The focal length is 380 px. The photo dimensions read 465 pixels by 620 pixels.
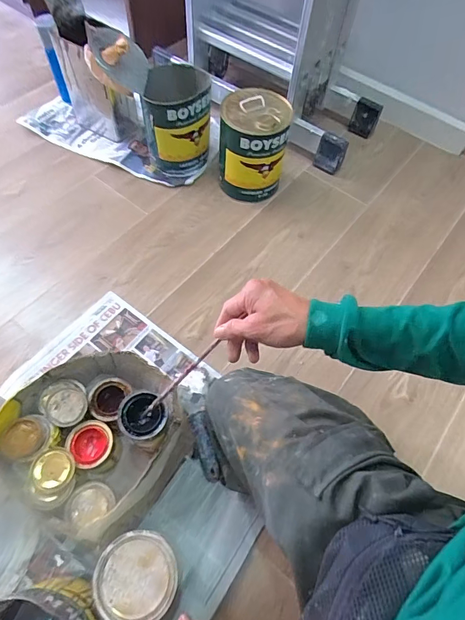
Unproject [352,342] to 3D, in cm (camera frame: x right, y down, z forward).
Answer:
(12.0, 3.2, 38.1)

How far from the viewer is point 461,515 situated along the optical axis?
1.299 feet

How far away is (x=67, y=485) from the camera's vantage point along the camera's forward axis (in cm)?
57.5

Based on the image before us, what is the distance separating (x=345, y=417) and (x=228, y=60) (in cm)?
105.3

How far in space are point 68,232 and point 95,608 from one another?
745 millimetres

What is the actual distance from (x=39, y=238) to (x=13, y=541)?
0.625 meters

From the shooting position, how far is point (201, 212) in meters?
0.963

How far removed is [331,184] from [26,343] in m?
0.848

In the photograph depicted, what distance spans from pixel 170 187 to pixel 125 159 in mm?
158

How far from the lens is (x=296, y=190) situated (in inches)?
39.84

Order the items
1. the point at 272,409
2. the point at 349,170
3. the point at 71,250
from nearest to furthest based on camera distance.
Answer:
the point at 272,409 < the point at 71,250 < the point at 349,170

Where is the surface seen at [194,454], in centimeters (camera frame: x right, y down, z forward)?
(-6.8, 25.7, 68.1)

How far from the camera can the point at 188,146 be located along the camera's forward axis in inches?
37.35

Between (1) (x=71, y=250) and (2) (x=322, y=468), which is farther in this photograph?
(1) (x=71, y=250)

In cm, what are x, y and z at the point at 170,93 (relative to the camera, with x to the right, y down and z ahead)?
(-16.2, -56.8, 100.1)

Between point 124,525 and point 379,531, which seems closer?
point 379,531

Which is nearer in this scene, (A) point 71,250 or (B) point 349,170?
(A) point 71,250

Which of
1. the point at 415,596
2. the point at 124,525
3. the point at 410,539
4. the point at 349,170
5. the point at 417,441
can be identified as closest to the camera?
the point at 415,596

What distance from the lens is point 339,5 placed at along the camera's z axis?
906 mm

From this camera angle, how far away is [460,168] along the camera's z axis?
1.116 m

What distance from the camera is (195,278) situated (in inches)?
34.55

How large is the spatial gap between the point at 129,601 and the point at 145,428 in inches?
8.22

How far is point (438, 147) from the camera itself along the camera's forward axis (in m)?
1.140
